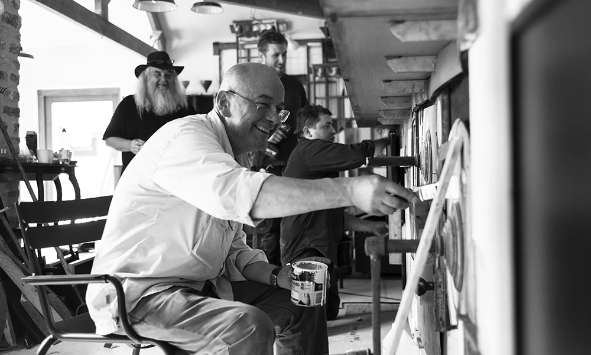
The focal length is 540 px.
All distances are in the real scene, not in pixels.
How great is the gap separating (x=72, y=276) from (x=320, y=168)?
1.60 meters

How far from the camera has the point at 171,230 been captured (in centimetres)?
154

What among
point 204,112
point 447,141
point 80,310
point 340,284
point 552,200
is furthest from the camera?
point 204,112

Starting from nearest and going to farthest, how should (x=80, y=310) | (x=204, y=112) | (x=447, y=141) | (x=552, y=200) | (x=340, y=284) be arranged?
(x=552, y=200), (x=447, y=141), (x=80, y=310), (x=340, y=284), (x=204, y=112)

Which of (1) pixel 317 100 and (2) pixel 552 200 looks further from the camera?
(1) pixel 317 100

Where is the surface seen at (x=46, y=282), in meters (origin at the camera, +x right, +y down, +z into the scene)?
(-0.67, 0.28, 1.45)

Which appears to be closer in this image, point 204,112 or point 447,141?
point 447,141

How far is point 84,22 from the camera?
6.02 m

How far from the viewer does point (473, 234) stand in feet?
2.69

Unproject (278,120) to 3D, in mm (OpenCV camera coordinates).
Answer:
(-55, -188, 1774)

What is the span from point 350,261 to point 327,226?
216cm

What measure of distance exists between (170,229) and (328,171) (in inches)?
61.0

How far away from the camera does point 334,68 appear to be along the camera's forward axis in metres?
7.76

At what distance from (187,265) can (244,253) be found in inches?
14.9

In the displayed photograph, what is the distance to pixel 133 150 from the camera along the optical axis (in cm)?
307

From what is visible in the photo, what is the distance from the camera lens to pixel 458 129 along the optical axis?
0.95 metres

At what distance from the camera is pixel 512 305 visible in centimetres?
72

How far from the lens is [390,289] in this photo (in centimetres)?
410

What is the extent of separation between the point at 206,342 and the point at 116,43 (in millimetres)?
6558

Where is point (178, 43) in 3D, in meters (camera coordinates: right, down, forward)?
(-1.89, -2.16, 8.68)

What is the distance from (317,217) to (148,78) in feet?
4.75

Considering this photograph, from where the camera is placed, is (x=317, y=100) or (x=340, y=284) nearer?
(x=340, y=284)

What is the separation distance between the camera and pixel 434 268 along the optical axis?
1.49 meters
